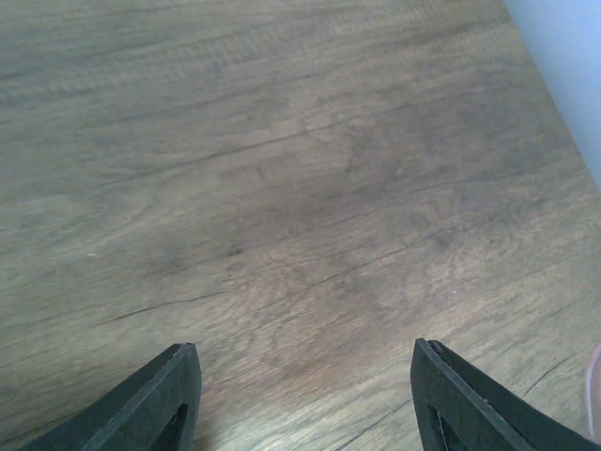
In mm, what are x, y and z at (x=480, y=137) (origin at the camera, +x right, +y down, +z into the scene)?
(185, -96, 385)

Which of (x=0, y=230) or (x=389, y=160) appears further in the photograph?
(x=389, y=160)

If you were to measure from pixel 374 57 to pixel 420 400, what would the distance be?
345 mm

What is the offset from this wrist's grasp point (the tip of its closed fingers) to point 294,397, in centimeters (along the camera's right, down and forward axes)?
(-0.8, 8.3, 16.1)

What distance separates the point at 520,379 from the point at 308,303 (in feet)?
0.700

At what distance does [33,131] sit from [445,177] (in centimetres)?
33.5

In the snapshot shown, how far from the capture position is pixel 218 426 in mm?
235

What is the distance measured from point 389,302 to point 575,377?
0.703 ft

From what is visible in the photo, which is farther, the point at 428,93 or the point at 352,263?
the point at 428,93

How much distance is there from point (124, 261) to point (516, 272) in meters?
0.345

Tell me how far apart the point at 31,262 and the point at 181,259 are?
0.288 ft

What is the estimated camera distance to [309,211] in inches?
11.62

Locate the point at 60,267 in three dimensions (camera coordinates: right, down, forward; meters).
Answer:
(-0.152, 0.024, 0.226)

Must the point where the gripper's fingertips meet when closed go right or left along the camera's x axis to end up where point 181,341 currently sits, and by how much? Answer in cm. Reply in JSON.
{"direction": "left", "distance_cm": 8.1}

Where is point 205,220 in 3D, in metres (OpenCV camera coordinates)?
(-0.071, -0.006, 0.265)

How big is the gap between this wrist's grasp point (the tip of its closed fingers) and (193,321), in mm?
170

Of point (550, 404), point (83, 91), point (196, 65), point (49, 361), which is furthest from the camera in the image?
point (550, 404)

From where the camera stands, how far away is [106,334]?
226mm

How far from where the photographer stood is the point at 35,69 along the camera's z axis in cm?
24.9

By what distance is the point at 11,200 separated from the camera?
0.226 m

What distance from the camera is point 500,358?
325mm

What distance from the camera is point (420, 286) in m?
0.314

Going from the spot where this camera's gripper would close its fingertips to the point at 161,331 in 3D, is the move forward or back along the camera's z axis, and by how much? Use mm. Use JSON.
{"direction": "forward", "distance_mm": 142}

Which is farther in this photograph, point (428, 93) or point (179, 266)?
point (428, 93)

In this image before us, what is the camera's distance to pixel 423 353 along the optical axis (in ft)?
0.286

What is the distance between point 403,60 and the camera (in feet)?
1.224

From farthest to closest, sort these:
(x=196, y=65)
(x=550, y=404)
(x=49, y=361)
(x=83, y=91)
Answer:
(x=550, y=404) > (x=196, y=65) > (x=83, y=91) > (x=49, y=361)
